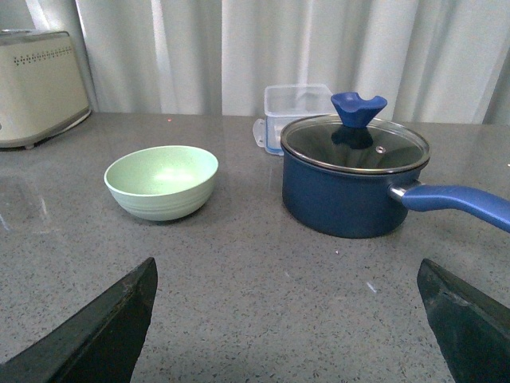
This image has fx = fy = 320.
The forward offset of the green bowl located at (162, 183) from the gripper's fingertips along the tool axis is 30cm.
To line the gripper up with the green bowl, it needs to move 13cm to the left.
